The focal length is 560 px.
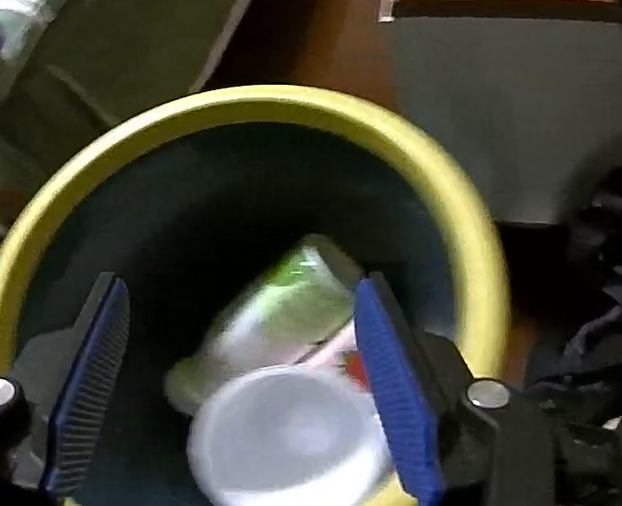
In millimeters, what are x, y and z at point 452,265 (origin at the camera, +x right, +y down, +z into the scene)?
(57, 6, 221)

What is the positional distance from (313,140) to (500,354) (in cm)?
14.4

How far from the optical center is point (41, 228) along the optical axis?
0.854 ft

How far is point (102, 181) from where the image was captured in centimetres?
27.9

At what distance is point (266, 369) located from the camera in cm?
30.6

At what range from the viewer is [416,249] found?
0.27 metres

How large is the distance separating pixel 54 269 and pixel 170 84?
2.287 feet

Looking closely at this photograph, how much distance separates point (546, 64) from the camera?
19.45 inches

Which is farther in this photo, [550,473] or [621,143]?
[621,143]

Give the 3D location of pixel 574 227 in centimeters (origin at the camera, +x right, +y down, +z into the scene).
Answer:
(33.6, -1.9, 64.9)

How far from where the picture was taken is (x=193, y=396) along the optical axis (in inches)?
14.22

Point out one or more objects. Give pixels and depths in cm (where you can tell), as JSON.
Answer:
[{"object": "white bowl", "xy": [290, 450]}, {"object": "green bottle", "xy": [290, 310], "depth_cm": 31.9}]

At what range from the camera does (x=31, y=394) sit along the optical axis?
0.253 feet

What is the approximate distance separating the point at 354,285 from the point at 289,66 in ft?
3.70

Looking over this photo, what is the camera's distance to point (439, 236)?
0.766ft

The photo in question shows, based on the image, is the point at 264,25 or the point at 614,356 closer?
the point at 614,356

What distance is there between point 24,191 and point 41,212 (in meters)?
0.56
